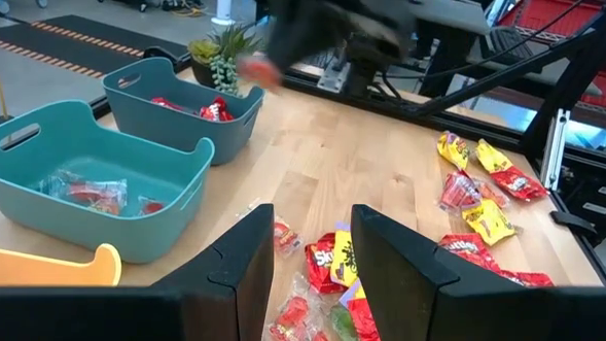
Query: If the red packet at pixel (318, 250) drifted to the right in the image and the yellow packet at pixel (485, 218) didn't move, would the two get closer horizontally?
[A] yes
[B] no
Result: [A] yes
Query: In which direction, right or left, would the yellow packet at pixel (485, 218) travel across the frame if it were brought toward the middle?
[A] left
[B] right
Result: [A] left
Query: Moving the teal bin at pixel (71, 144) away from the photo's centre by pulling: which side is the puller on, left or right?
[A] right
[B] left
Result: [B] left
